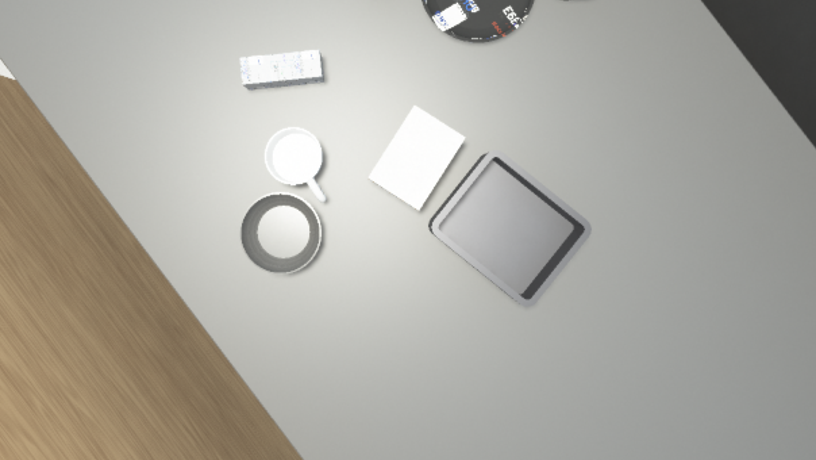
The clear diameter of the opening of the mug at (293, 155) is 68 millimeters.
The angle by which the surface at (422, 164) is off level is 0 degrees.
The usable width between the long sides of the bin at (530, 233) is 115 millimeters.
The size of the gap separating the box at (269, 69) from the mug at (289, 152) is 60 millimeters.
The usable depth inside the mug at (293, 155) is 48 millimeters.
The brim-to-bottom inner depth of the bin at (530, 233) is 57 millimeters.
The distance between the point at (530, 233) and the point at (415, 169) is 181 millimeters.
